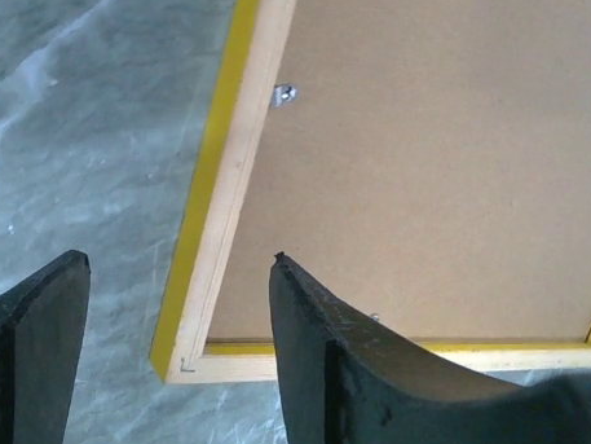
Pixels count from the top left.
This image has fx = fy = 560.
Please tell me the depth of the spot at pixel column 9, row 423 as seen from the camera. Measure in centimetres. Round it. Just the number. 8
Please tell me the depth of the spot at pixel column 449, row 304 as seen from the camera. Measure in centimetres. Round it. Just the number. 35
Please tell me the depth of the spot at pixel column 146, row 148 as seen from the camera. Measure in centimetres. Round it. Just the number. 22
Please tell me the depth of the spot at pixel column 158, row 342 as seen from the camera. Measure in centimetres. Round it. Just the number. 25
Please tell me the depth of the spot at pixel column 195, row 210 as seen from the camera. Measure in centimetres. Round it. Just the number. 23
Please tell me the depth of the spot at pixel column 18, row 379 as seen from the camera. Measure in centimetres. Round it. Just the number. 9
